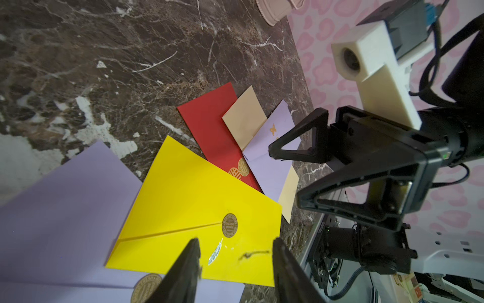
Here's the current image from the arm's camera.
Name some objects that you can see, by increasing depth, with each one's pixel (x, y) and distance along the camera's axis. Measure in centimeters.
1. purple envelope: [58, 236], 11.0 cm
2. yellow envelope: [183, 196], 17.7 cm
3. red envelope: [203, 115], 21.4 cm
4. beige envelope: [243, 119], 27.1 cm

